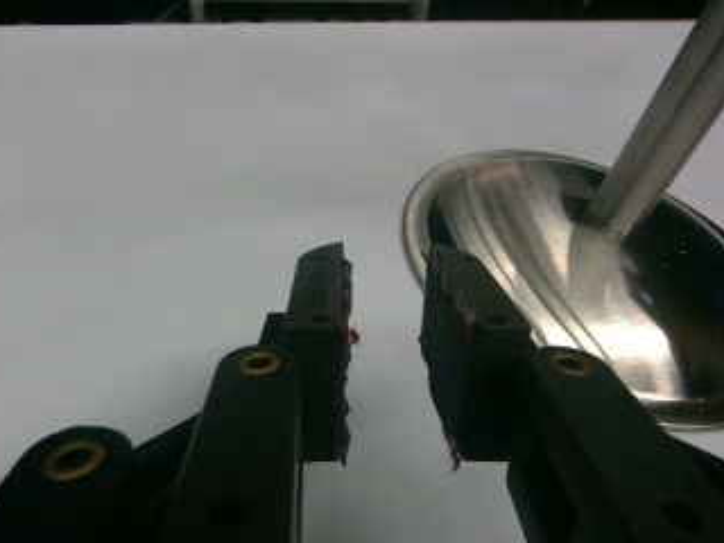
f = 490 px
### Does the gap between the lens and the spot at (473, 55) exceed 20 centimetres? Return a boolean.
true

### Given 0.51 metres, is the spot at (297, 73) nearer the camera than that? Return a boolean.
true

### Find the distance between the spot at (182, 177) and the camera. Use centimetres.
About 19.7 centimetres.

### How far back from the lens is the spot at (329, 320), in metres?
0.078 metres.

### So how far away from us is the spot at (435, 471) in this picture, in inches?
I'd estimate 5.0 inches.

